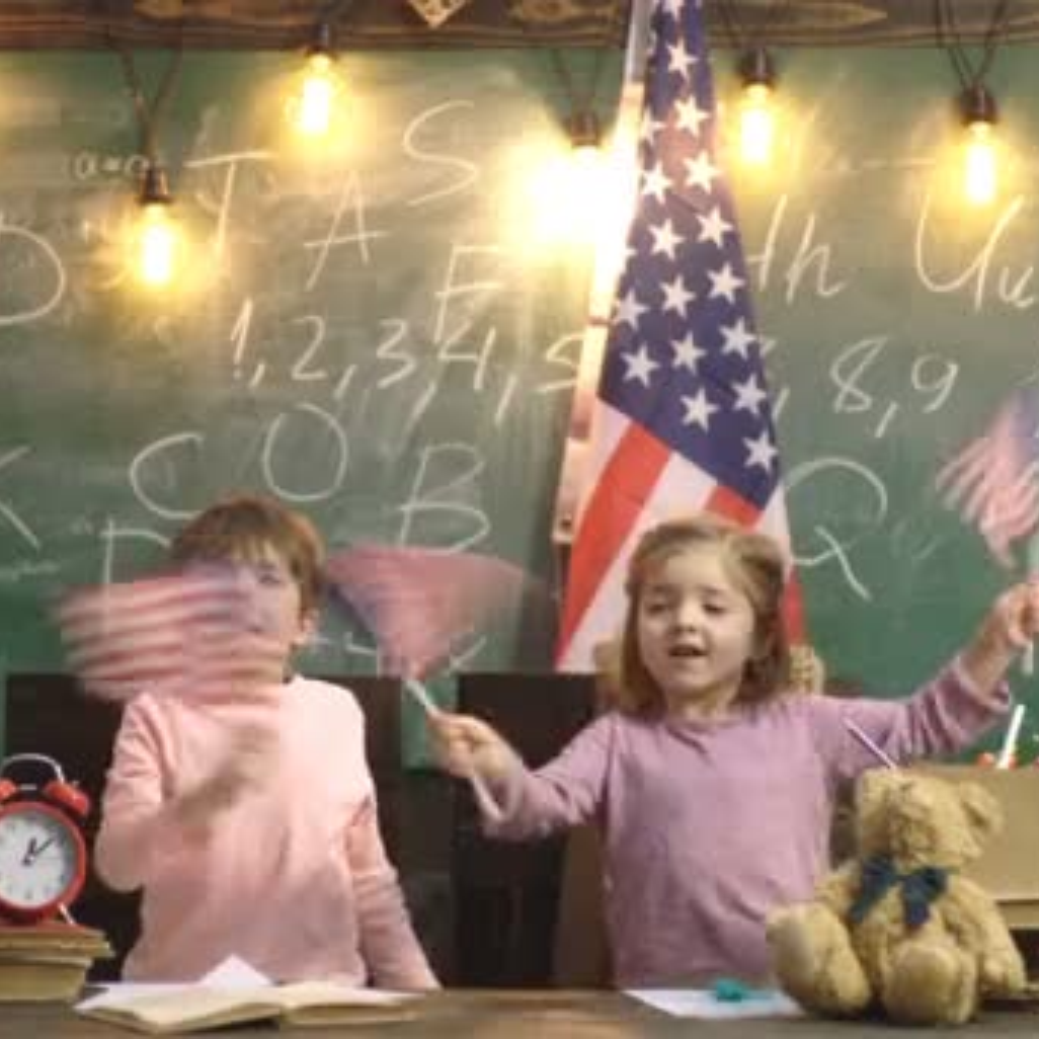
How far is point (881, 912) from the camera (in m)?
2.398
